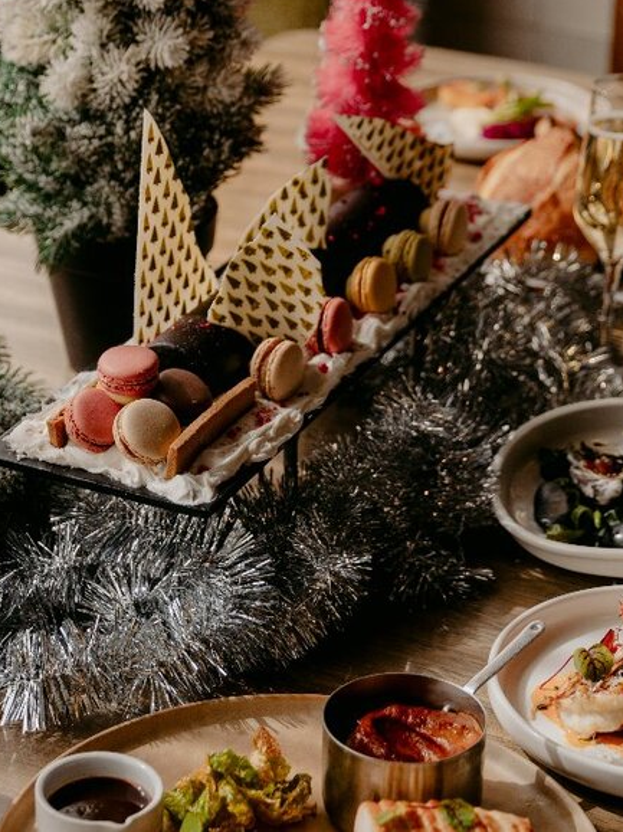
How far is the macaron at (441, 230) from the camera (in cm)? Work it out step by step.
Edge pixels: (444, 198), (444, 256)
Real size: about 7.6 cm
Size in the image = 256 - 198 = 58 px
Focal length: about 1400 px
Depth = focal length * real size / size in the image = 1400 * 7.6 / 58 = 183.4 cm
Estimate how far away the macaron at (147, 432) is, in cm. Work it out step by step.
Edge pixels: (162, 402), (131, 459)
Real size: about 6.5 cm
Size in the image = sqrt((162 - 131)^2 + (459 - 402)^2) = 65 px
Depth = focal length * real size / size in the image = 1400 * 6.5 / 65 = 140.0 cm
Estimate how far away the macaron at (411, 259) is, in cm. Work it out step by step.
Edge pixels: (408, 229), (408, 283)
Real size: about 6.8 cm
Size in the image = 283 - 229 = 54 px
Depth = focal length * real size / size in the image = 1400 * 6.8 / 54 = 176.3 cm
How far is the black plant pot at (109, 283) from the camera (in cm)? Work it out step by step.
Edge pixels: (59, 328), (216, 200)
Real size: about 27.5 cm
Size in the image = sqrt((216 - 59)^2 + (328 - 200)^2) = 203 px
Depth = focal length * real size / size in the image = 1400 * 27.5 / 203 = 189.7 cm
